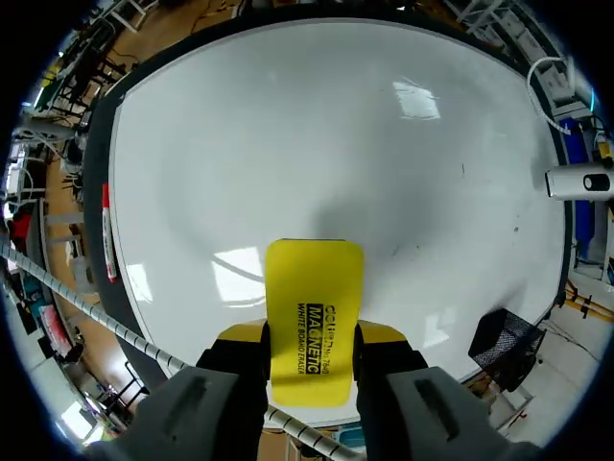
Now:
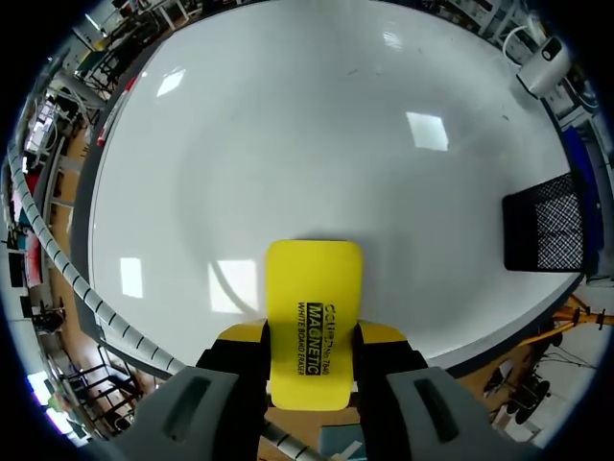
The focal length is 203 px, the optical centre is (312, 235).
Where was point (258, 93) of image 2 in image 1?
hidden
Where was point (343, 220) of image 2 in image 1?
hidden
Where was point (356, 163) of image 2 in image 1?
hidden
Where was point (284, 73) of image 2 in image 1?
hidden
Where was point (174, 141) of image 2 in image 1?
hidden
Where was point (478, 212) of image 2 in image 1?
[457, 338]
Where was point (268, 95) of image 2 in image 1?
hidden
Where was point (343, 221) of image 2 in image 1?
hidden
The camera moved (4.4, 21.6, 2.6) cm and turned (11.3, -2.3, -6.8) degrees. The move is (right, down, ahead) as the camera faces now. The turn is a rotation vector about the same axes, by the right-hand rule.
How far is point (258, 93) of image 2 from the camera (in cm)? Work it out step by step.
In image 1: hidden, so can't triangulate
Estimated depth: about 14.5 cm
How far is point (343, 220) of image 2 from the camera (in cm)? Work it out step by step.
In image 1: hidden, so can't triangulate
Estimated depth: about 13.1 cm
